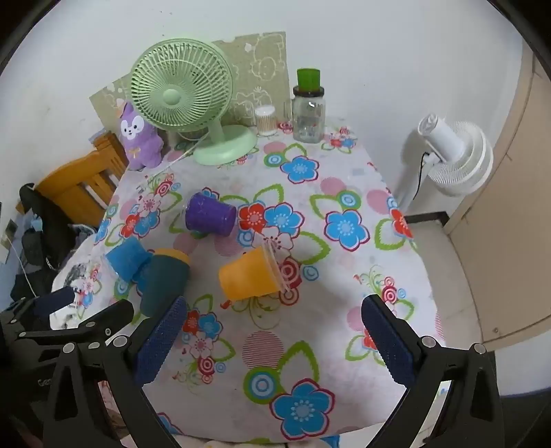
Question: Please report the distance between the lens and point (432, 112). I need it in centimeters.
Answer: 52.0 cm

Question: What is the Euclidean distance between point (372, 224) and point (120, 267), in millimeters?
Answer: 461 mm

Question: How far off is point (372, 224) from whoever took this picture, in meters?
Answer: 0.355 m

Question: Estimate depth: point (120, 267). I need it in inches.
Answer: 11.8 in

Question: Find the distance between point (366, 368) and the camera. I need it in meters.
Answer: 0.231 m

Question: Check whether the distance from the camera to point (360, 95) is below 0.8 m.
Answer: yes

